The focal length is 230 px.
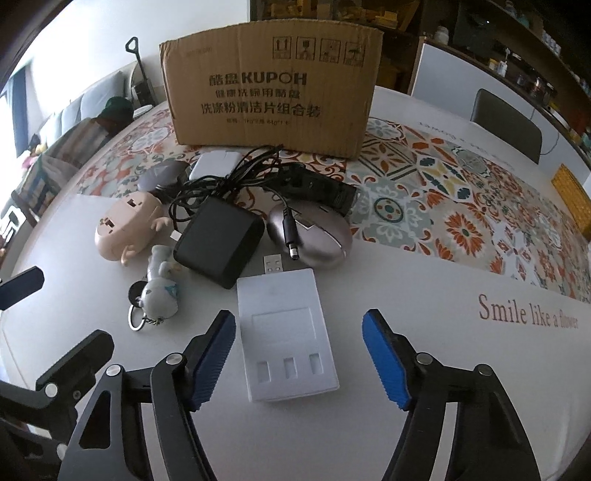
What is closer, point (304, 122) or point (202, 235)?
point (202, 235)

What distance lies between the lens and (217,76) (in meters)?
0.17

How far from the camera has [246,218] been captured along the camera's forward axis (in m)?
0.14

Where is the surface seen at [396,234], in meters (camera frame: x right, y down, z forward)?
(0.084, -0.018, 0.183)

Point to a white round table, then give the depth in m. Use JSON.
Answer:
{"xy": [424, 296], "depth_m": 0.151}

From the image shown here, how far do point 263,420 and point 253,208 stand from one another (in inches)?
6.41

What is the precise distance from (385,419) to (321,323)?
0.249 ft

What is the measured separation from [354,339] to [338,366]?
0.02 meters

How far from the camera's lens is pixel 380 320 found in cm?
9.6

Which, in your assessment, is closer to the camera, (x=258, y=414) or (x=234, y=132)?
(x=258, y=414)

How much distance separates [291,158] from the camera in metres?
0.24

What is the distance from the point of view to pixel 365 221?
18.9 centimetres

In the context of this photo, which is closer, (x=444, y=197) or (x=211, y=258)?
(x=211, y=258)

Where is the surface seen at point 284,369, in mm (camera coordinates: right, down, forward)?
(-7, 60, 109)

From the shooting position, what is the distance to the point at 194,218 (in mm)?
141

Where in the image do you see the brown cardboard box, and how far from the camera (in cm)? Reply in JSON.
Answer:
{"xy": [273, 88], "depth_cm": 17.6}

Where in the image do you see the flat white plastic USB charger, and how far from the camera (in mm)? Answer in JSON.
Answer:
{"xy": [286, 333], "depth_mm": 120}

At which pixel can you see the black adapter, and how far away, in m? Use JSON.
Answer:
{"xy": [218, 242], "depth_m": 0.135}

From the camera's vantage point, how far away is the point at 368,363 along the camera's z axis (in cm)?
12.5

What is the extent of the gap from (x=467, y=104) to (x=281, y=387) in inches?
50.48

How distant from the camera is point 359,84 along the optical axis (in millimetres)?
157
